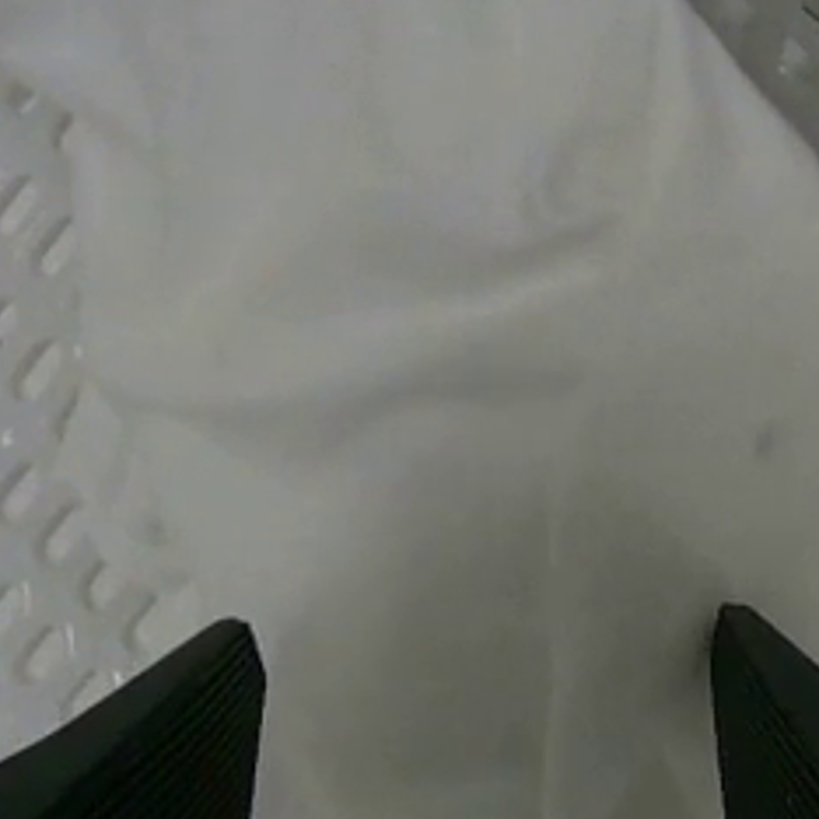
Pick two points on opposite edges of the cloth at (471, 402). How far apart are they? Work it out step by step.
Actual size ≈ 9.1 cm
Opposite edges: (209, 608), (801, 143)
Apparent size = √((801 - 209)² + (608 - 143)²) = 753 px
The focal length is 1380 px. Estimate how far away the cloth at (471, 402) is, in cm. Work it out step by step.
Distance = focal length · actual size / apparent size = 1380 · 9.1 / 753 = 16.7 cm
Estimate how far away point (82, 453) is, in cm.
20.3
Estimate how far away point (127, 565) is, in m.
0.202
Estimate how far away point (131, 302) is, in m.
0.171
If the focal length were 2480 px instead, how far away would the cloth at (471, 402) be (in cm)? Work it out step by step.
Distance = focal length · actual size / apparent size = 2480 · 9.1 / 753 = 30.0 cm
